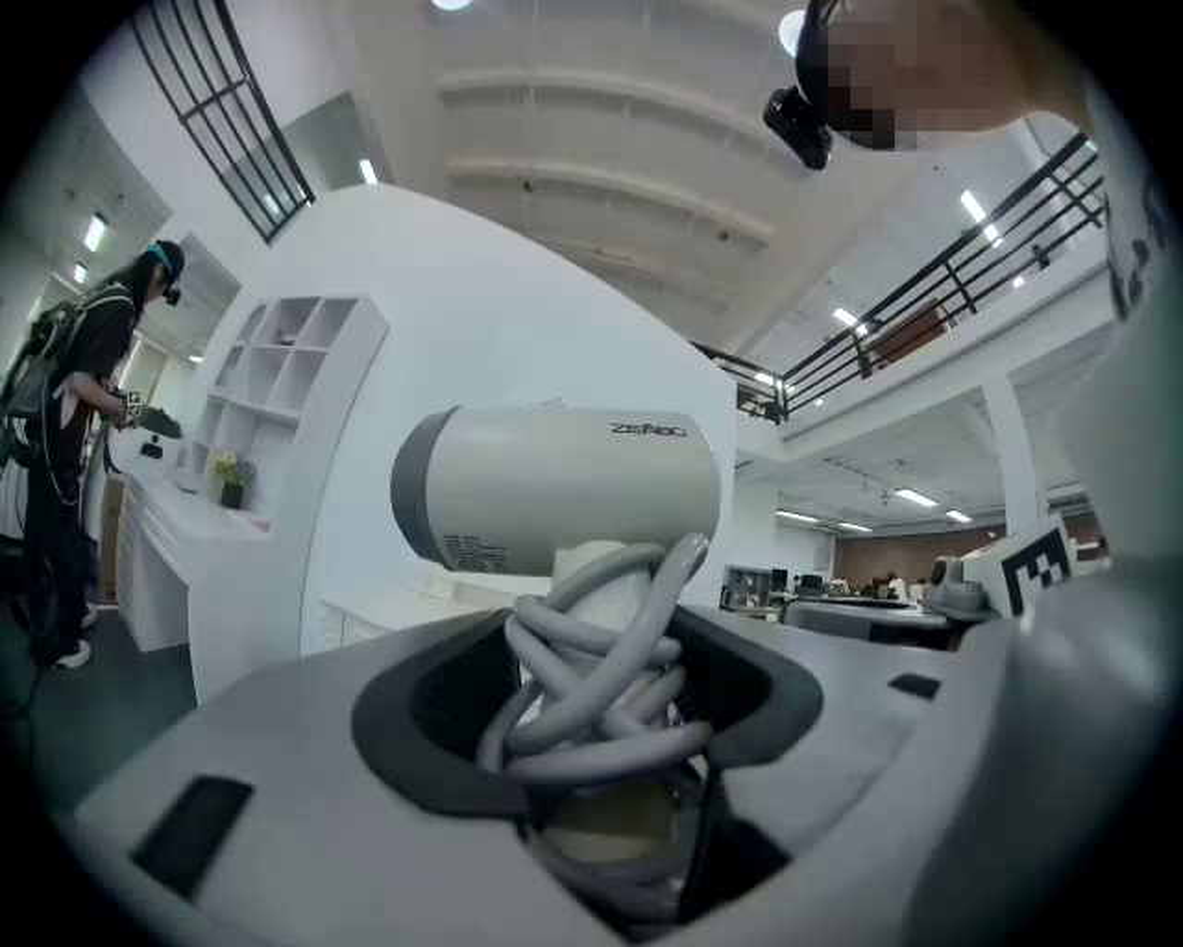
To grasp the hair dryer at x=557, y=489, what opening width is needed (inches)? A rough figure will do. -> 2 inches
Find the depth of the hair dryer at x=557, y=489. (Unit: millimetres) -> 103 millimetres
